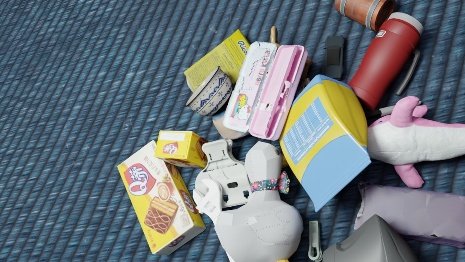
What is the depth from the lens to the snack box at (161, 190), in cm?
91.0
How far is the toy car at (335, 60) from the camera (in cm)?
91.4
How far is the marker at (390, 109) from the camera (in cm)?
81.4
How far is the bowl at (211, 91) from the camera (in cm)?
90.0
